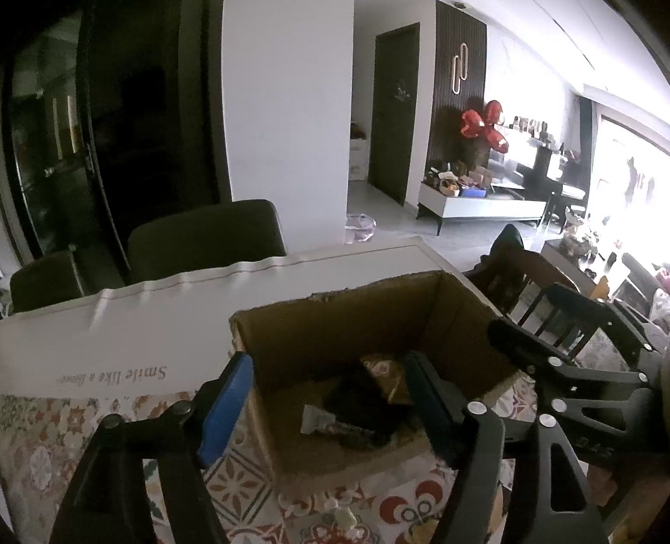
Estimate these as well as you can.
- how much deeper in the frame is the point at [333, 105] than the open cardboard box near [331, 321]
Measure in cm. A rough figure will do. Answer in a sentence.
- With the open cardboard box near [331, 321] set to zero depth, the point at [333, 105] sits at 83 cm.
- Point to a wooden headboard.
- I can't tell, because I don't see any wooden headboard.
- Give the pixel coordinates of the dark packet.
- [366, 403]
